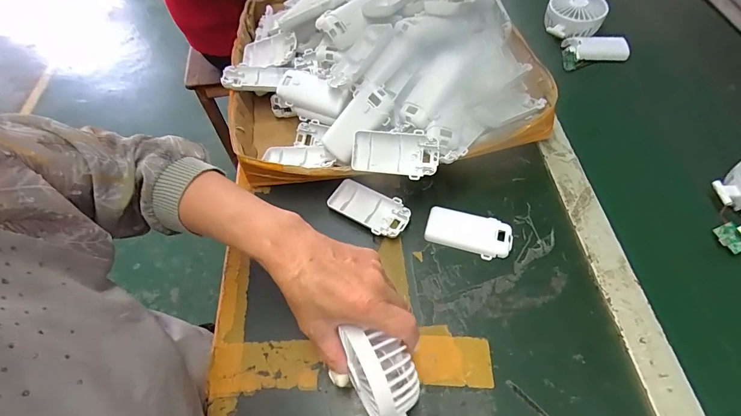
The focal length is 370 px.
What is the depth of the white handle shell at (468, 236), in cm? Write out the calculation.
Endpoints: (427, 221), (512, 245)
True size ~ 10.1 cm
Size in pixels = sqrt((512 - 427)**2 + (245 - 221)**2) = 88 px
Depth = focal length * true size / size in pixels = 370 * 10.1 / 88 = 42.5 cm
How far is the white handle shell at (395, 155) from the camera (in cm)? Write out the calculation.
Endpoints: (353, 146), (439, 160)
True size ~ 9.8 cm
Size in pixels = sqrt((439 - 353)**2 + (160 - 146)**2) = 87 px
Depth = focal length * true size / size in pixels = 370 * 9.8 / 87 = 41.7 cm
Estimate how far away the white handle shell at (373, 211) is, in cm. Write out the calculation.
Endpoints: (337, 187), (405, 227)
True size ~ 9.5 cm
Size in pixels = sqrt((405 - 337)**2 + (227 - 187)**2) = 79 px
Depth = focal length * true size / size in pixels = 370 * 9.5 / 79 = 44.5 cm
